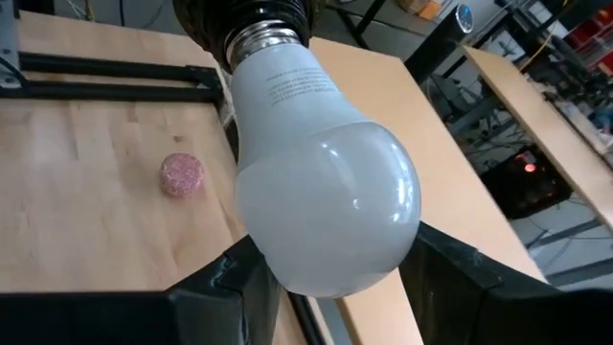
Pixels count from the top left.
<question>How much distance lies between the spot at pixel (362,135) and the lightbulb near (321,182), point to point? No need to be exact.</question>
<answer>Straight line: 2 cm.</answer>
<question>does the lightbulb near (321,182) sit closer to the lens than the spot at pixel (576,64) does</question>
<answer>Yes.</answer>
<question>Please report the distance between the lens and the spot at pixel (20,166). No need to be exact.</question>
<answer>It's about 39 cm away.</answer>
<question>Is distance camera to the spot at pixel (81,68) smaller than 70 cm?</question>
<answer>Yes.</answer>
